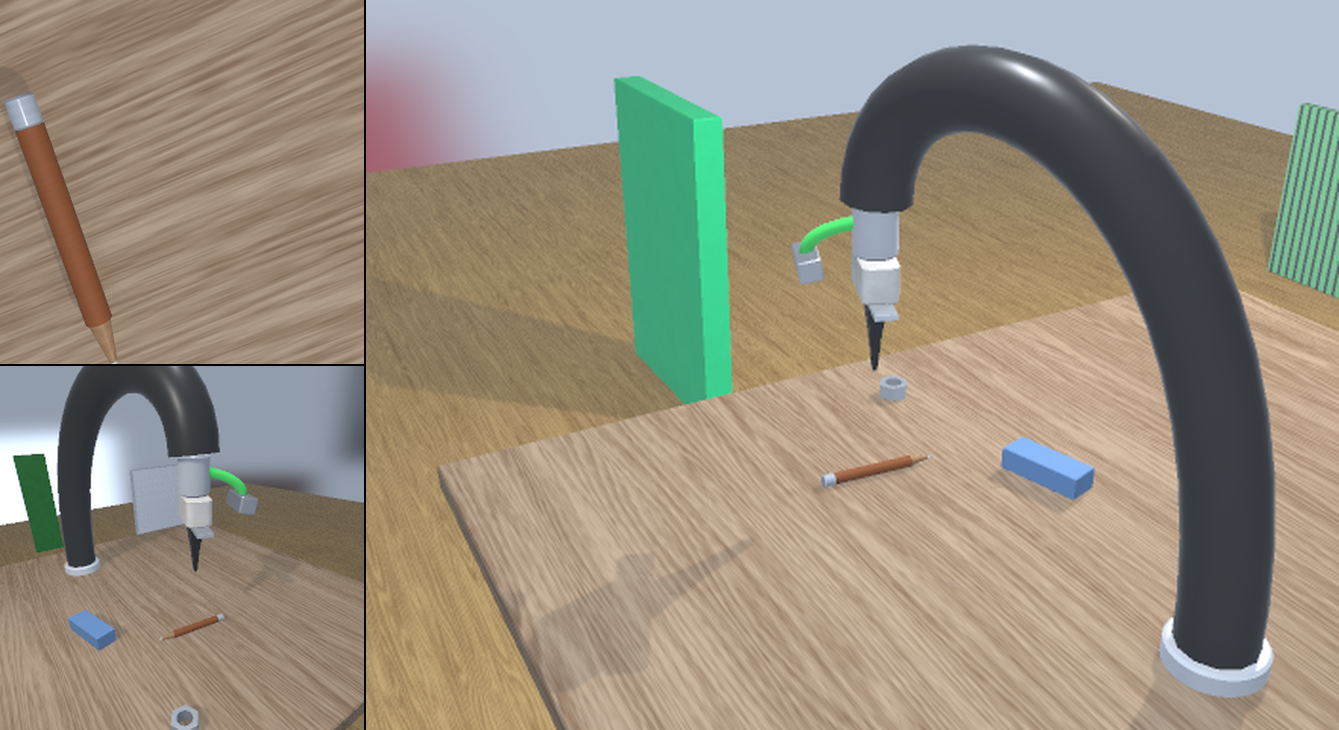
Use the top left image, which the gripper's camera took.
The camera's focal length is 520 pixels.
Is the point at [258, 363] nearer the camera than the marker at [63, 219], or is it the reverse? I'd say the marker at [63, 219].
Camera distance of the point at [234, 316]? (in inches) The camera is 9.6 inches from the point at [234, 316].
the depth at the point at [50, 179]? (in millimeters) I'd estimate 211 millimeters.
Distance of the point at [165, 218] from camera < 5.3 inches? no
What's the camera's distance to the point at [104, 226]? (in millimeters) Estimated at 230 millimeters.
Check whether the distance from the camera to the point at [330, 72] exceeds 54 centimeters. no
